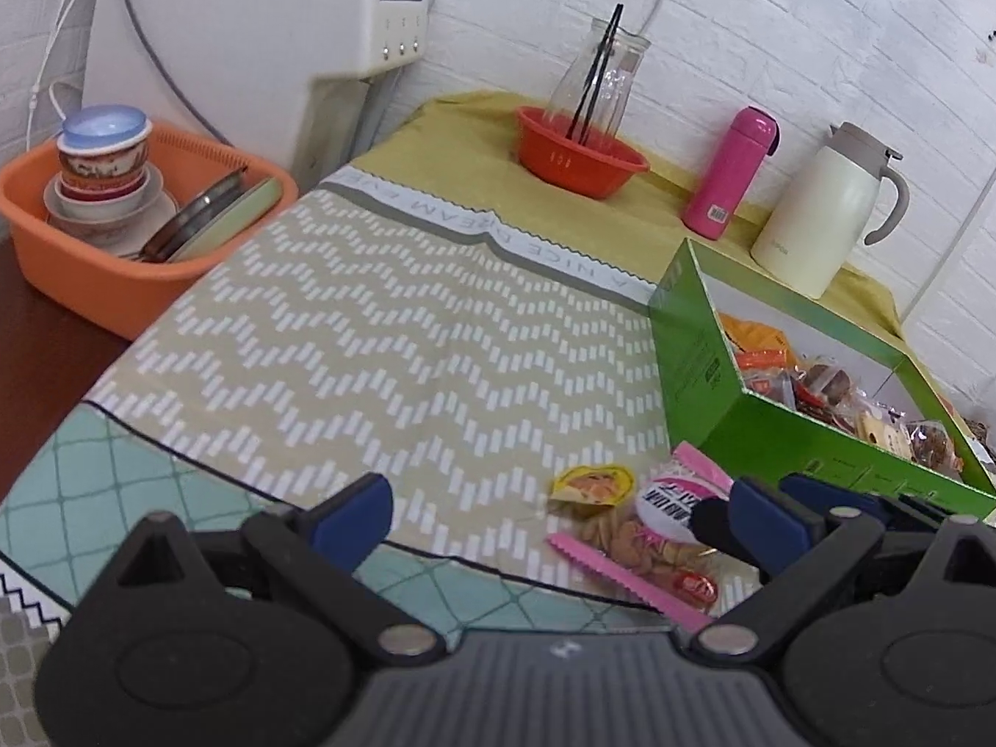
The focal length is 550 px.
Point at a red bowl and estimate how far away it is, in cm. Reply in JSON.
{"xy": [599, 169], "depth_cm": 61.8}
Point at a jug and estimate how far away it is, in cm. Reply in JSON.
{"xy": [820, 215], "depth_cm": 70.5}
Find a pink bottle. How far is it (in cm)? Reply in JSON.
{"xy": [755, 135], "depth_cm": 68.4}
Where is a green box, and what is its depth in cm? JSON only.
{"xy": [751, 434], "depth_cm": 28.1}
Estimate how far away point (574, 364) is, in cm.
35.1
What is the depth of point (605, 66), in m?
0.587
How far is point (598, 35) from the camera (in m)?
0.565
